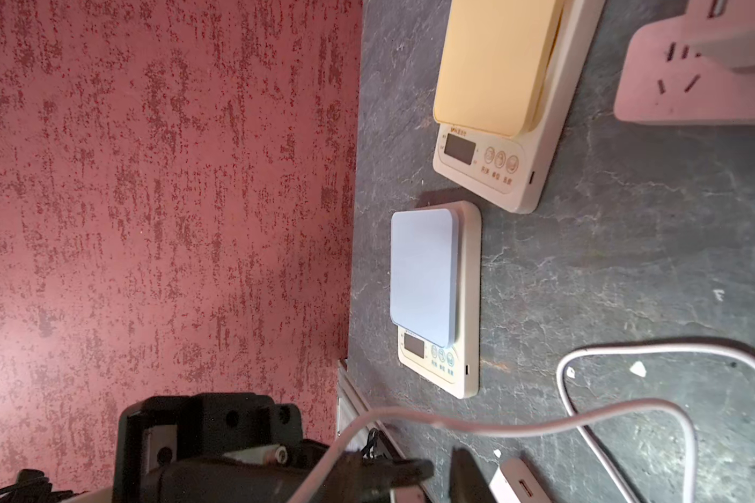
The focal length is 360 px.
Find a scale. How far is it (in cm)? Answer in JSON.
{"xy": [435, 235], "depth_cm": 34.9}
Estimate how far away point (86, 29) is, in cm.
48.2
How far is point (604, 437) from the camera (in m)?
0.237
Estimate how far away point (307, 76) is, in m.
0.618
